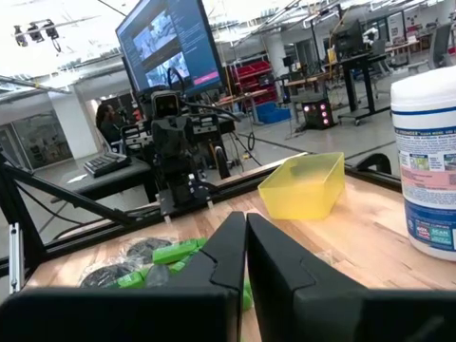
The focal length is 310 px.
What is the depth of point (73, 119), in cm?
514.4
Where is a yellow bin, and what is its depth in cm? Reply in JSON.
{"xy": [301, 189], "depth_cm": 54.0}
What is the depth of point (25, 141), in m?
5.031
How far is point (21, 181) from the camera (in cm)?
70.8
